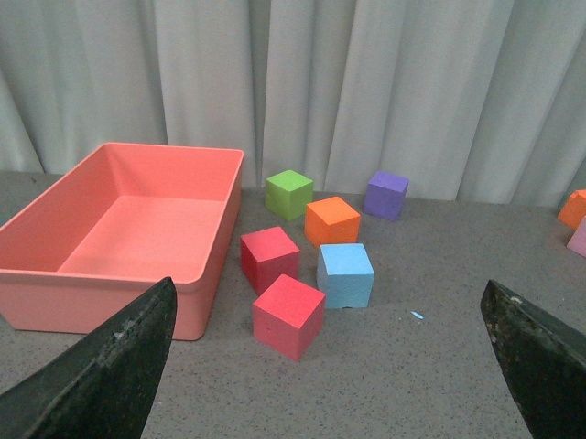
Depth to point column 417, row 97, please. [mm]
625 mm.
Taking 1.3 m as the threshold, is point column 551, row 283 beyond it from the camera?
No.
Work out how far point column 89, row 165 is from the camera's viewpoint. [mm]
571 mm.
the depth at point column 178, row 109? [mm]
662 mm.
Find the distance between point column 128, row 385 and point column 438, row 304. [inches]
19.0 in.
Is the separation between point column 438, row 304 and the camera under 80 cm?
Yes.
